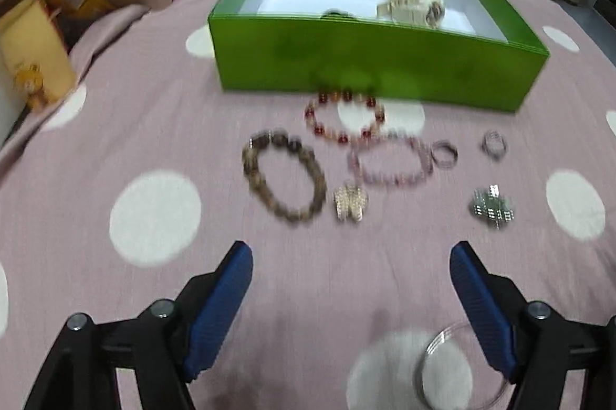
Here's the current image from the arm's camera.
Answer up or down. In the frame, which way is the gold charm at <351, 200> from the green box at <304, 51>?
Down

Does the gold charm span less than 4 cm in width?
Yes

